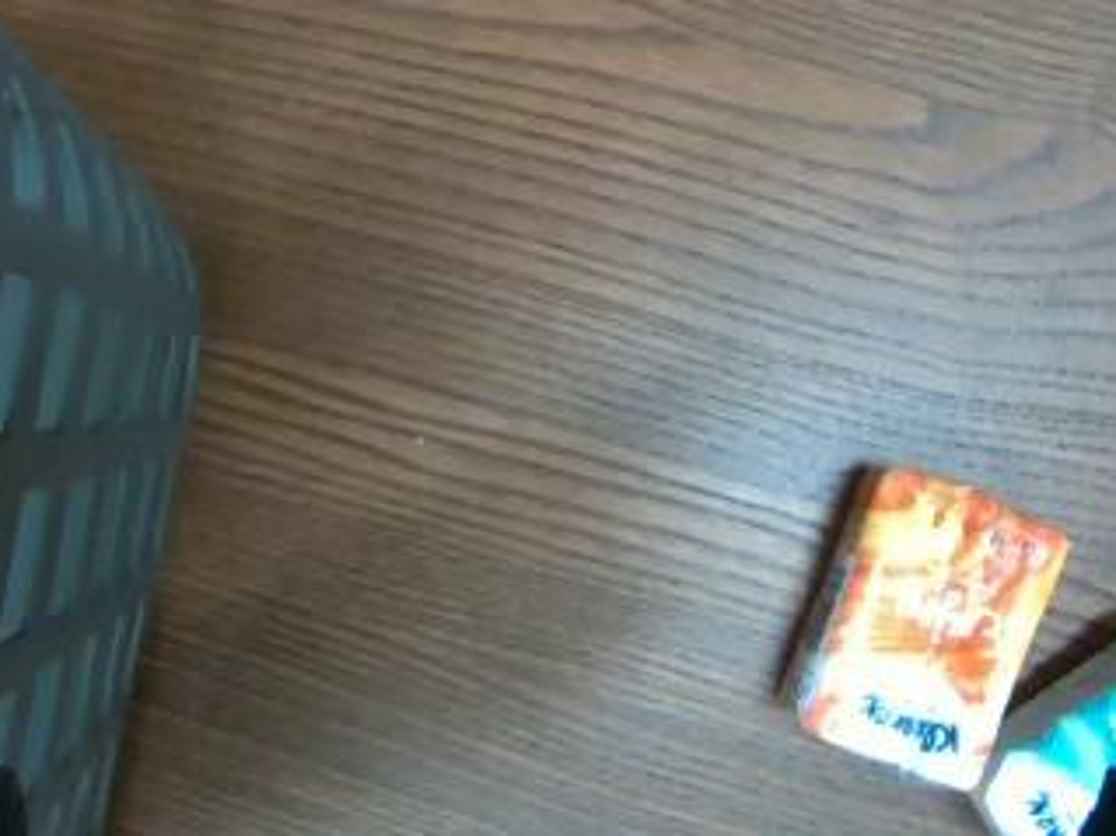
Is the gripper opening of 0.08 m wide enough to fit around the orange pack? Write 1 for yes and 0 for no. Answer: 1
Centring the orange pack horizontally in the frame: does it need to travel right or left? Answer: Left
